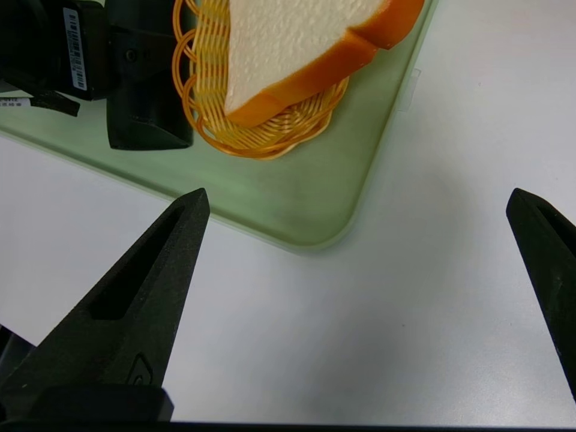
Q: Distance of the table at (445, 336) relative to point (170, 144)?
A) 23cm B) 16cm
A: A)
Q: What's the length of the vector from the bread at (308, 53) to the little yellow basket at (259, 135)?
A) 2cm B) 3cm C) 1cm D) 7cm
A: D)
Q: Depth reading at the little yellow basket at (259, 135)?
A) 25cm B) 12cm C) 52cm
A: A)
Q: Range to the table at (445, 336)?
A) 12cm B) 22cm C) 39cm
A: B)
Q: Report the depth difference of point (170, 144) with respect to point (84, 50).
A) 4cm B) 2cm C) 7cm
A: C)
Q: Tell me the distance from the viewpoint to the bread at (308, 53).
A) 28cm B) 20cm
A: B)
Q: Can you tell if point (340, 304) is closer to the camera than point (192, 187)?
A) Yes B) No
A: A)
